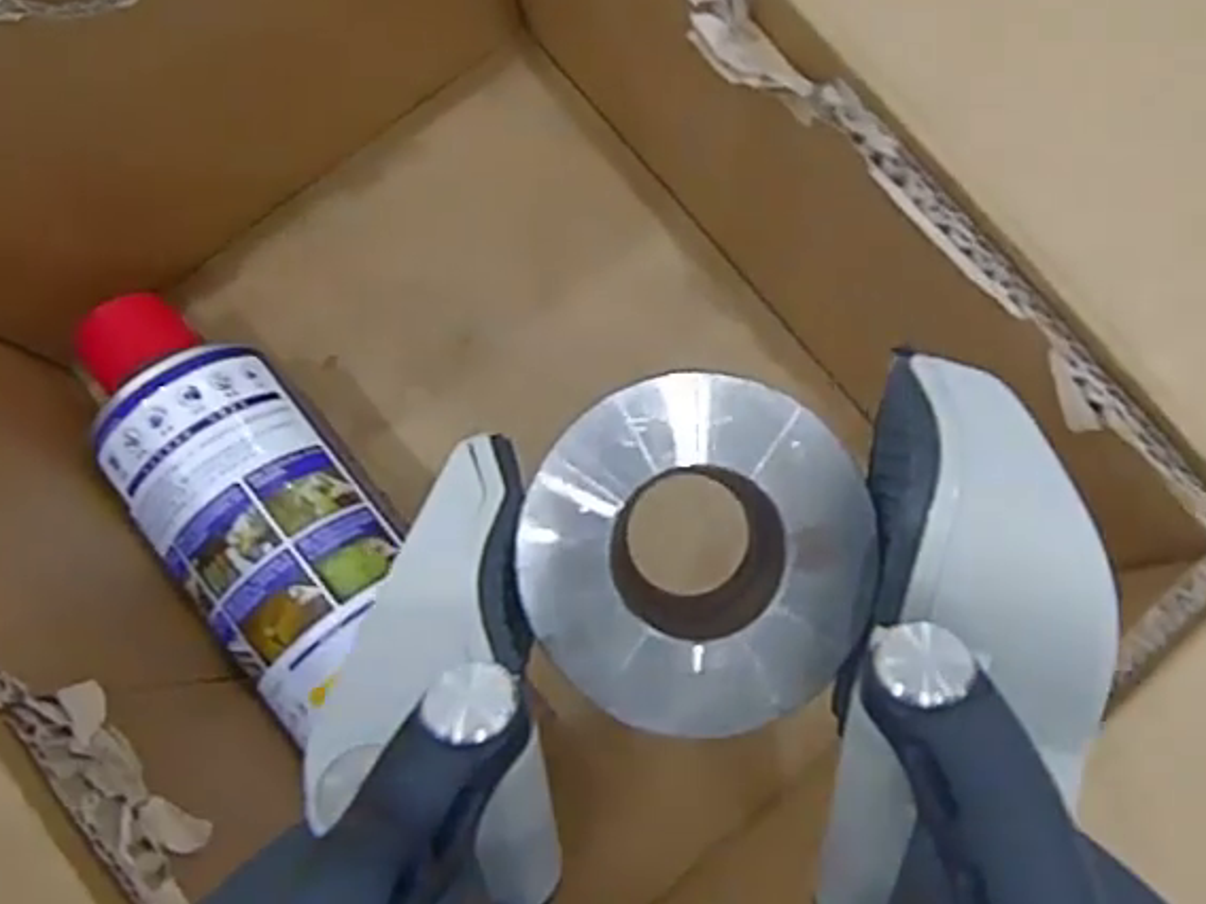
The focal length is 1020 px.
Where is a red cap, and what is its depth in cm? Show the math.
Position in the image: (130, 332)
Edges: (80, 364), (174, 310)
Apparent span = sqrt((174 - 80)^2 + (364 - 310)^2) = 108 px
True span ≈ 3.4 cm
Distance from the camera = focal length * true span / apparent span = 1020 * 3.4 / 108 = 32.1 cm
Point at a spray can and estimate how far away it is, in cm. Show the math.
Position in the image: (224, 472)
Edges: (159, 554), (324, 435)
Apparent span = sqrt((324 - 159)^2 + (554 - 435)^2) = 203 px
True span ≈ 5.9 cm
Distance from the camera = focal length * true span / apparent span = 1020 * 5.9 / 203 = 29.6 cm
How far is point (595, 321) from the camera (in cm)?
38.3
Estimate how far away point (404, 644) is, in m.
0.099
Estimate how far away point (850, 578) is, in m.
0.106
